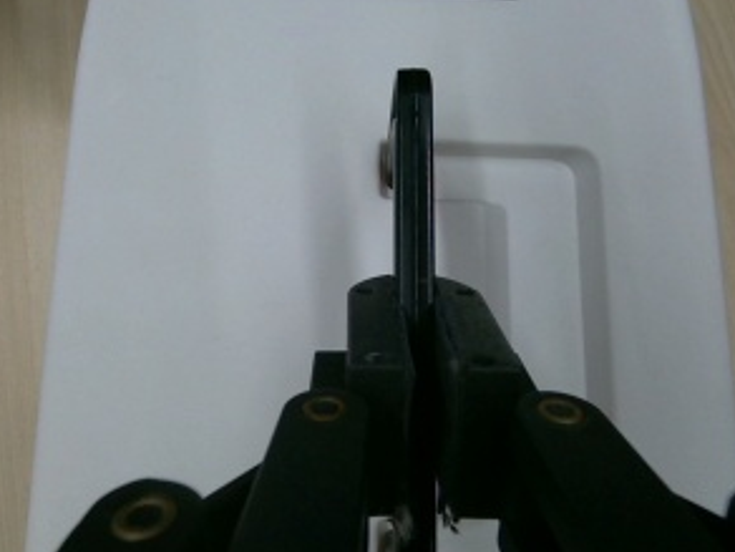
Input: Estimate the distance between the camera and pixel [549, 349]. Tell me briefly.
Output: Looks like 4.9in.
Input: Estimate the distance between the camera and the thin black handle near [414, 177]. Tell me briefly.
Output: Looks like 3.8in.
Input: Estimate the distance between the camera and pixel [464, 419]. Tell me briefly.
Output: Looks like 2.9in.
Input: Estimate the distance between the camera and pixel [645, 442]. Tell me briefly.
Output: Looks like 4.6in.
